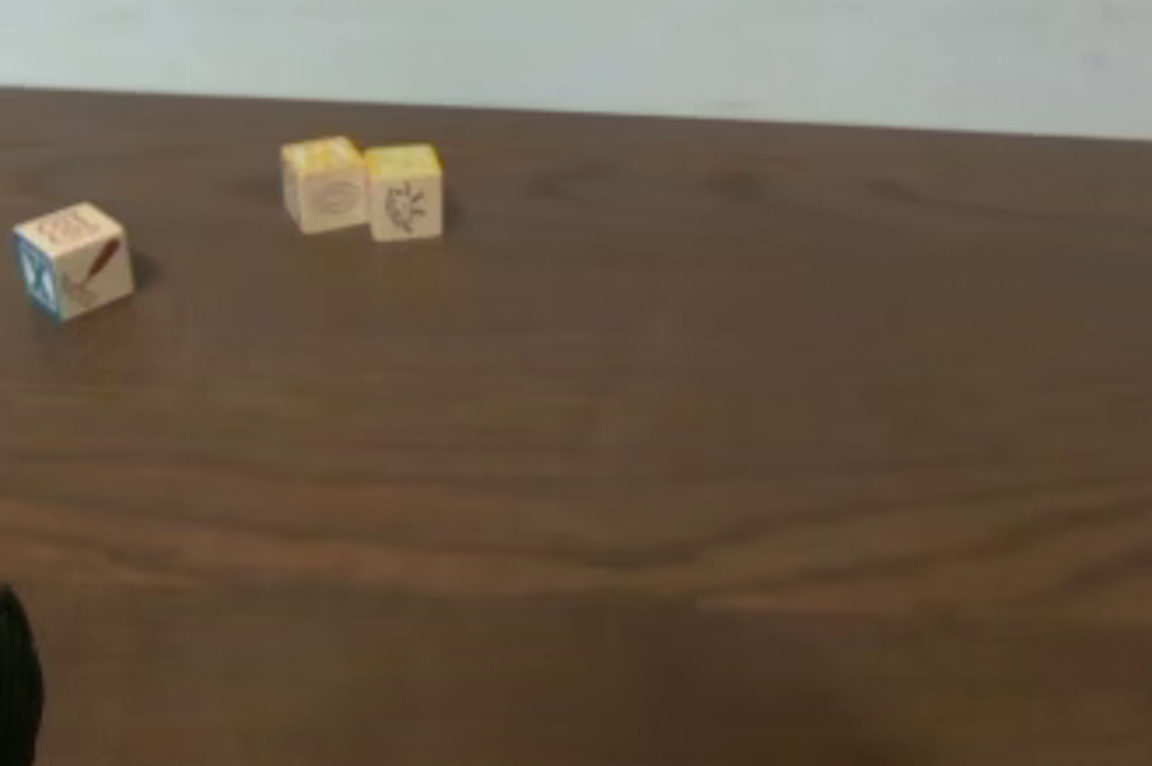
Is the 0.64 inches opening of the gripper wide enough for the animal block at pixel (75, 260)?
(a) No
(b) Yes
a
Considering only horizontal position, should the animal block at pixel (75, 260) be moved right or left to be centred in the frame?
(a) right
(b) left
a
